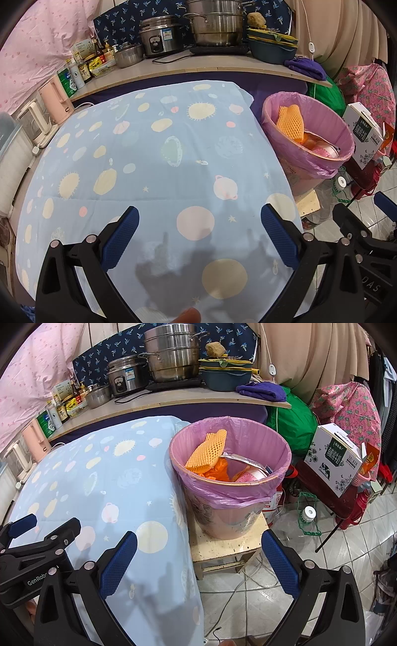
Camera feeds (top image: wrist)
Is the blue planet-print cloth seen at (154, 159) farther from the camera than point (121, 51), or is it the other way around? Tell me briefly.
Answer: Point (121, 51).
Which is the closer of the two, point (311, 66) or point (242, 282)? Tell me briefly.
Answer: Looks like point (242, 282).
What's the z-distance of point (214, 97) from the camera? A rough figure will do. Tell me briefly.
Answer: Estimated at 36 cm.
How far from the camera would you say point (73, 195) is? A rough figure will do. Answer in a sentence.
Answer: It's about 22 cm away.
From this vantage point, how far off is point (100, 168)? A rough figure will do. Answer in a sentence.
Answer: Its depth is about 25 cm.
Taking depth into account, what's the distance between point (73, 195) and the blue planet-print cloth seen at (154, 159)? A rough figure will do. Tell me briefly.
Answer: roughly 19 cm
